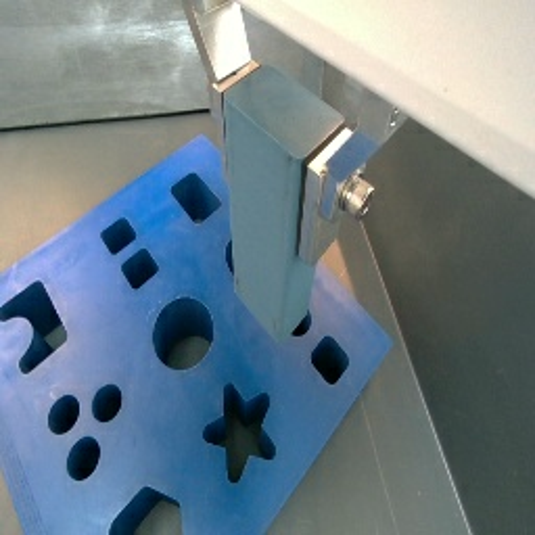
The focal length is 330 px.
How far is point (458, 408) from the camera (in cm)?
24.7
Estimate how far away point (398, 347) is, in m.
0.29
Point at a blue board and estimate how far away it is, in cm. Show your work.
Location: (109, 410)
Opposite edges: (38, 250), (277, 510)
Size in the image = sqrt((277 - 38)^2 + (510 - 250)^2) = 353 px
Actual size ≈ 23.0 cm
Depth = focal length * actual size / size in the image = 330 * 23.0 / 353 = 21.5 cm
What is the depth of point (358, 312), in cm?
25.1
